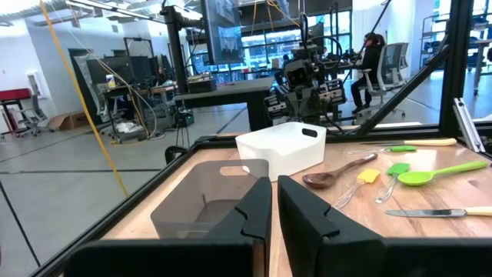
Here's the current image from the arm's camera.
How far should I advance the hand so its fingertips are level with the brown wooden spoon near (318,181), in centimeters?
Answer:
33.7 cm ahead.
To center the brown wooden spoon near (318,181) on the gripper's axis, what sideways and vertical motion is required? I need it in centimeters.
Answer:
Shift 12.7 cm right and 18.6 cm down.
